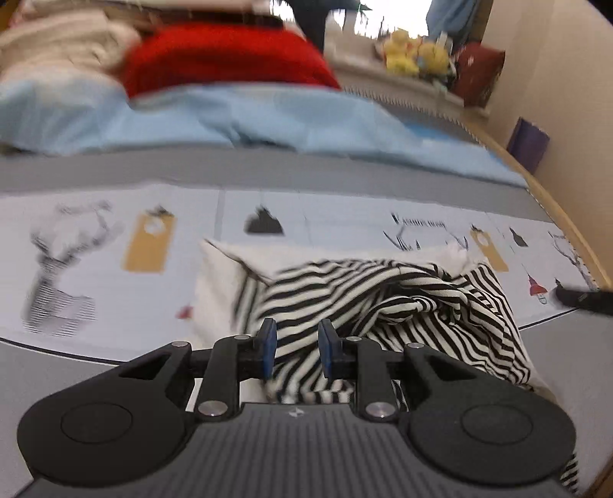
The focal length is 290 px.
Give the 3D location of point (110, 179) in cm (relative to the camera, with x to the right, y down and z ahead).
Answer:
(-36.0, -15.6, 45.4)

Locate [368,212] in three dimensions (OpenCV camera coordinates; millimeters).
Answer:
(126, -88, 509)

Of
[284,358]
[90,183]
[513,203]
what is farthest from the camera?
[513,203]

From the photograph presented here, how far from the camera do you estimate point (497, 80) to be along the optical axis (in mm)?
972

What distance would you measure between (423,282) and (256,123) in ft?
1.606

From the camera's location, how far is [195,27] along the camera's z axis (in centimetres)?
50.7

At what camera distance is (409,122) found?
0.922m

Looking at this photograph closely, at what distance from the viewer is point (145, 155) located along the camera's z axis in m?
0.521

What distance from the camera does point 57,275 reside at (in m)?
0.302

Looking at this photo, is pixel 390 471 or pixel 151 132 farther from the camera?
pixel 151 132

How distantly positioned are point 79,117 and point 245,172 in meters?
0.448

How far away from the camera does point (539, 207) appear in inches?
29.28

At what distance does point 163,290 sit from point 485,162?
1.033 metres

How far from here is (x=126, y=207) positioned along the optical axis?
1.350ft

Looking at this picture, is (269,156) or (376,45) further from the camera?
(376,45)

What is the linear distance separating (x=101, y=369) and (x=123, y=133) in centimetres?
53.8

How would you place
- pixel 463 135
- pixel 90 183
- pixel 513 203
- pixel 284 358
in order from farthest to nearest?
pixel 463 135, pixel 513 203, pixel 90 183, pixel 284 358

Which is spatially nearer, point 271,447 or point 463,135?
point 271,447

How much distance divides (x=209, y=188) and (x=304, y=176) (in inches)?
7.37

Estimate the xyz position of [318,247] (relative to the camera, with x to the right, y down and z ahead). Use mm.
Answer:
(29, -19, 426)

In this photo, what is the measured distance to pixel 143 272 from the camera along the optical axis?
0.341m

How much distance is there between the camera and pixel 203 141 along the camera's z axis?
22.69 inches

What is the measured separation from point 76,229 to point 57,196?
132 millimetres
